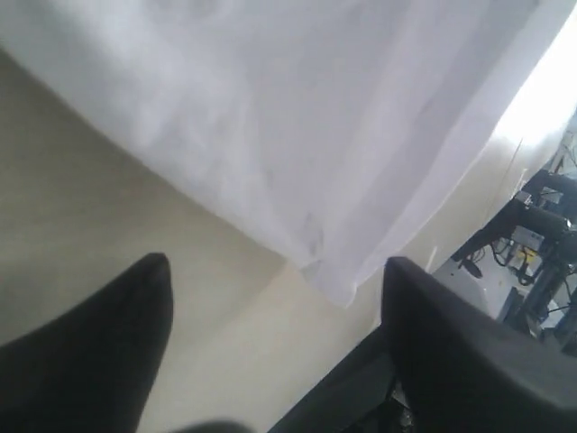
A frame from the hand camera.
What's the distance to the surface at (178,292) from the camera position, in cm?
15.1 cm.
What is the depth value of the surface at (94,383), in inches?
2.9 in.
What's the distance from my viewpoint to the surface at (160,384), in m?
0.170 m.
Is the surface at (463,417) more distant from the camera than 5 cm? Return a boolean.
True
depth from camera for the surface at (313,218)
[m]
0.198 m.
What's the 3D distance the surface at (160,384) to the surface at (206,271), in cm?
5.0 cm.
